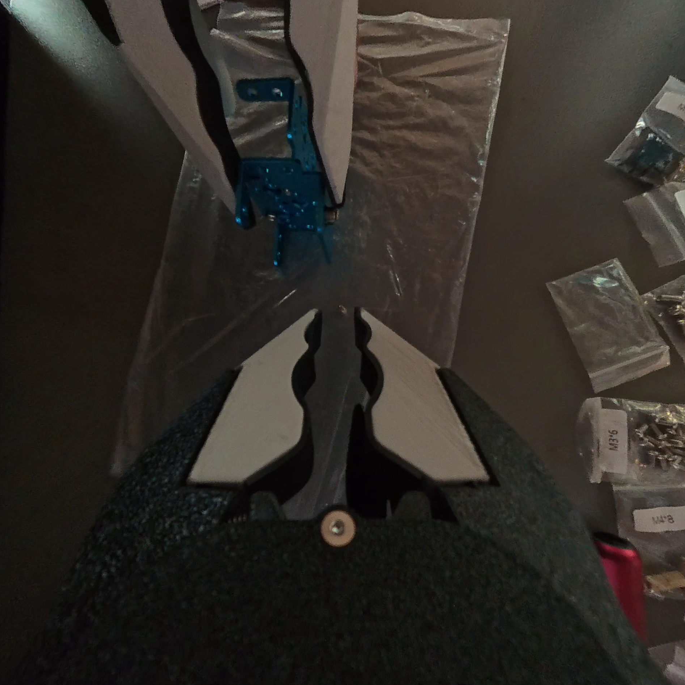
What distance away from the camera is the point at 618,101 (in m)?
0.161

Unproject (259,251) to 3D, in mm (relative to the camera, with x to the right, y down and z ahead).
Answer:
(-49, -53, 170)

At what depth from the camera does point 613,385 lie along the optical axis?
0.149 m

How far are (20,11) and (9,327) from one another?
217 mm

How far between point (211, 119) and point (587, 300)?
192 millimetres

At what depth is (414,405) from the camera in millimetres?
81

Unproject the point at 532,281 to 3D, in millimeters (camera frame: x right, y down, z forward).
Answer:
(102, -33, 157)

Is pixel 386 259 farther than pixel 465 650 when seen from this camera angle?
Yes

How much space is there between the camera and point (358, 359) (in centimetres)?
16.1

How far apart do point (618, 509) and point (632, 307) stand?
3.98 inches

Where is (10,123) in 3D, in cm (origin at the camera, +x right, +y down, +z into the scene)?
(-21.8, -14.4, 19.0)

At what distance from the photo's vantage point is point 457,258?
0.161m

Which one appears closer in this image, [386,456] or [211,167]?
[386,456]

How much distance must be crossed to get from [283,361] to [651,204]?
0.670ft

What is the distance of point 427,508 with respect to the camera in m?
0.058

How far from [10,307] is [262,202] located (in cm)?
18.0

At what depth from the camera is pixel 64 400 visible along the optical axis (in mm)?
172

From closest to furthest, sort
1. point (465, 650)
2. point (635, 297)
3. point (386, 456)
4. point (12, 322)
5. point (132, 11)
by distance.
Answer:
point (465, 650)
point (386, 456)
point (132, 11)
point (635, 297)
point (12, 322)

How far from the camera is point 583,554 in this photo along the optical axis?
5.2 centimetres

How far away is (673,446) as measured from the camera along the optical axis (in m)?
0.144

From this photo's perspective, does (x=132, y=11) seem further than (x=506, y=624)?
Yes

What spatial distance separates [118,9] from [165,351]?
13.9 cm

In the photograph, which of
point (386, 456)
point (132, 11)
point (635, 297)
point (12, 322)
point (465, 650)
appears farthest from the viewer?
point (12, 322)
